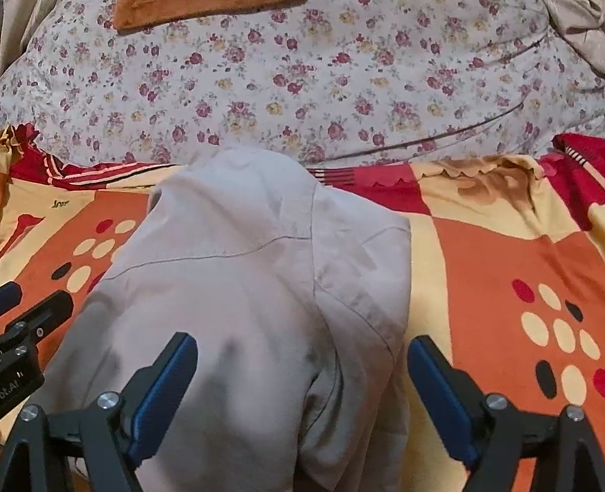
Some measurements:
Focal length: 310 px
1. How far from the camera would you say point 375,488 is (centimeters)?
11.7 centimeters
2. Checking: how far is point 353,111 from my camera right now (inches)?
17.4 inches
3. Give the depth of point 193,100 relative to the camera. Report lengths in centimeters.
45.8 centimeters
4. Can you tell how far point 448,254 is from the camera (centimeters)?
30.2 centimeters
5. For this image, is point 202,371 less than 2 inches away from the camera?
no
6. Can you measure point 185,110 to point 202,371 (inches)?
18.2 inches
